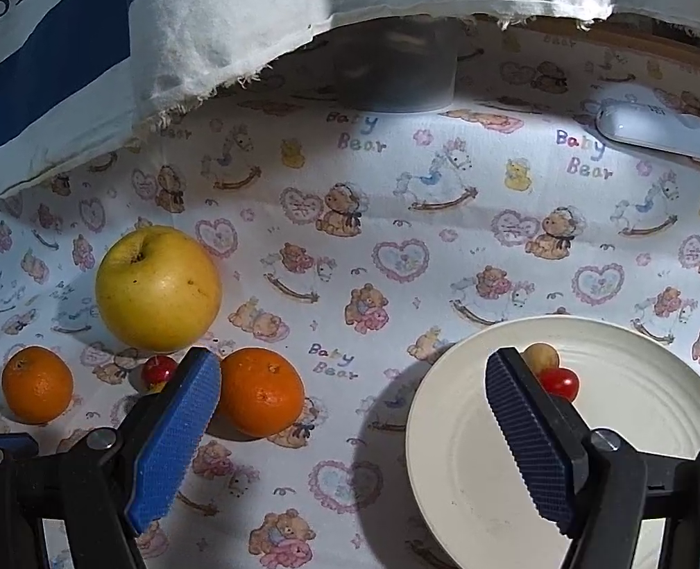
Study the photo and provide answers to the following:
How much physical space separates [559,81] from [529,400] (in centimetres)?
27.4

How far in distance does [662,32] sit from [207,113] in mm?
394

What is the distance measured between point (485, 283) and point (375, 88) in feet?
0.46

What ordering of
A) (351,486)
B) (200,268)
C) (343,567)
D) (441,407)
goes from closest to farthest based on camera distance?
(343,567) → (351,486) → (441,407) → (200,268)

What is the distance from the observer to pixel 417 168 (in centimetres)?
23.0

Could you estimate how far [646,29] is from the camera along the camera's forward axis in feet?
0.85

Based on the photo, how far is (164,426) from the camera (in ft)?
0.27

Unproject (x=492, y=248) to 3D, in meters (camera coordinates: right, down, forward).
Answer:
(0.087, -0.021, 0.249)

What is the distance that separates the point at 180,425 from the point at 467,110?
0.23m

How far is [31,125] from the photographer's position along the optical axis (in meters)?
0.22

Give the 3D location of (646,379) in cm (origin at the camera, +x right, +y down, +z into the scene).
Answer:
(18.8, 6.6, 21.9)

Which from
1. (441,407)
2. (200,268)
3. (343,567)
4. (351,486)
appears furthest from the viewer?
(200,268)

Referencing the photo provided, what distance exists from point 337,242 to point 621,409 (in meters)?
0.21

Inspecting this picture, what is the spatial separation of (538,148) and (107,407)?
0.980 ft

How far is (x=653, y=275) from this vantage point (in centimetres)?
22.8

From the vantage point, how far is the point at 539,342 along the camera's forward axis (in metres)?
0.24

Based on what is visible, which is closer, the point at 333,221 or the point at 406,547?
the point at 406,547

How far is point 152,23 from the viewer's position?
0.390ft

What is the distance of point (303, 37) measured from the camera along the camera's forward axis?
153 mm

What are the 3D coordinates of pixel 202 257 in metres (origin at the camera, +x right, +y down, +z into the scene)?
(-0.096, -0.017, 0.266)

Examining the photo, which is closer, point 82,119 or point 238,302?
point 82,119

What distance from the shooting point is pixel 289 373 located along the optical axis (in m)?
0.22

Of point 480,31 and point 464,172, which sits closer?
point 464,172
